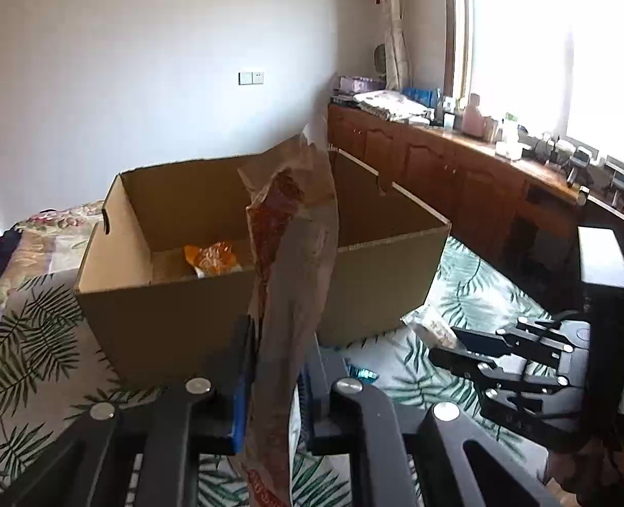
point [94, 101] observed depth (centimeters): 136.2
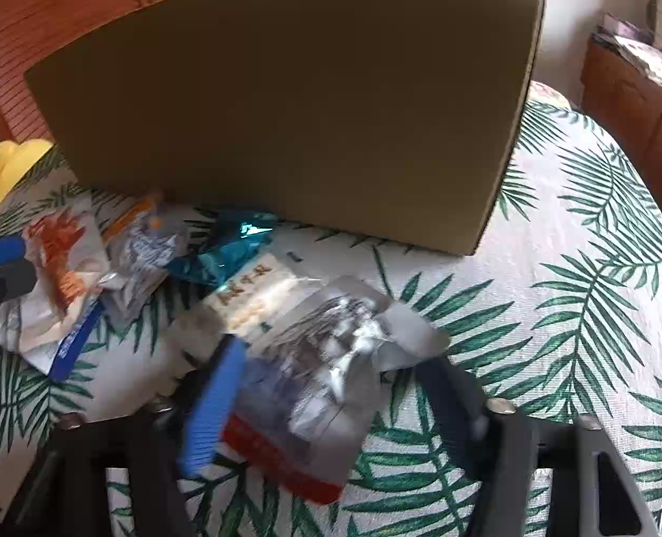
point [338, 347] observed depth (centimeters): 10.2
